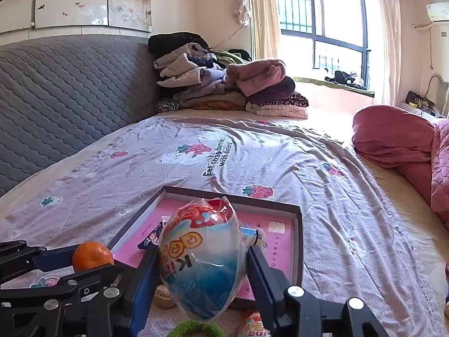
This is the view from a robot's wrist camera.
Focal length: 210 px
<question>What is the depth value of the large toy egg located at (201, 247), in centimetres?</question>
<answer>Close to 9.4 centimetres.</answer>
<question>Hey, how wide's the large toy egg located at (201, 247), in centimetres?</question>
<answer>Something like 4.2 centimetres.</answer>
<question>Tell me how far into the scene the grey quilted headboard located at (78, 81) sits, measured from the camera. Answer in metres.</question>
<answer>Approximately 0.746 metres.</answer>
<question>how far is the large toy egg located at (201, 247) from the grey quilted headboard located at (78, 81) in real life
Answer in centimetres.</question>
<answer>About 103.1 centimetres apart.</answer>
